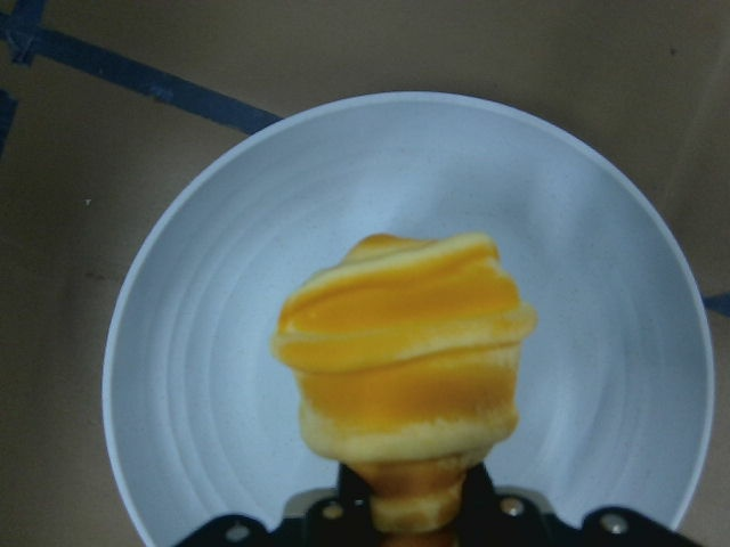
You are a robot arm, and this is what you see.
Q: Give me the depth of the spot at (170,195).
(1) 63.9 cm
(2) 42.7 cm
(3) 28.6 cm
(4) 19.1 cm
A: 4
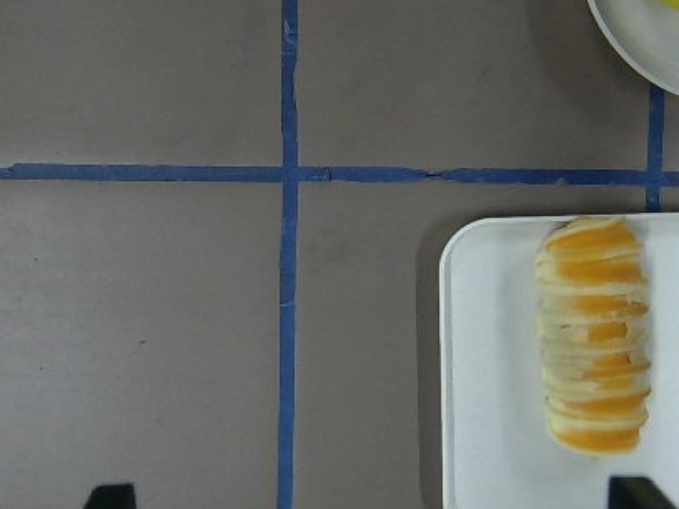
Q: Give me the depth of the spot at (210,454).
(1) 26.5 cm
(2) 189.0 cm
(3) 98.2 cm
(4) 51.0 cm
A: 4
